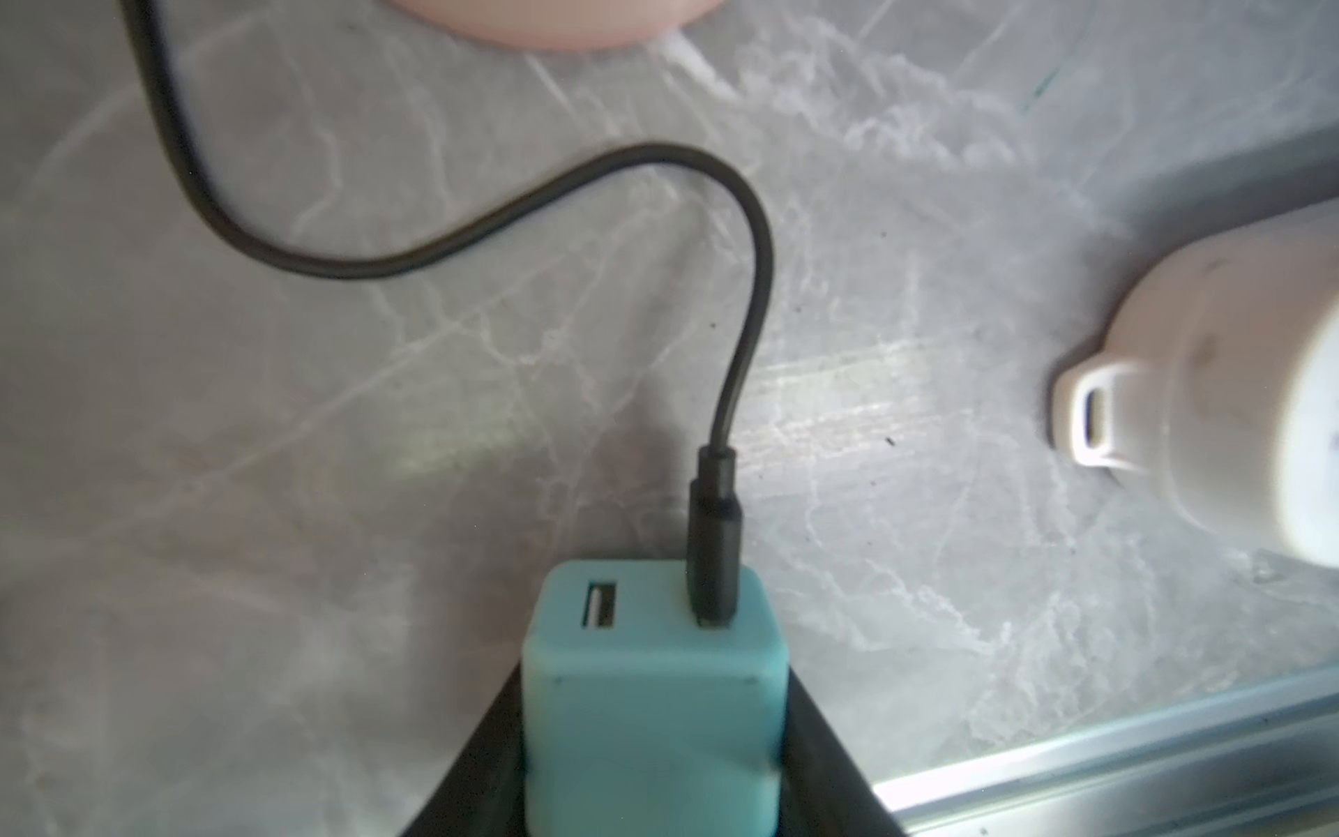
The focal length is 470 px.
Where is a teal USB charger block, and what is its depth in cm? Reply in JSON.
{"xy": [653, 699], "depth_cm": 6.6}
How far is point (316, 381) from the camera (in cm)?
8.0
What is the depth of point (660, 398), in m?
0.087
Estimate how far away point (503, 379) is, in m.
0.083
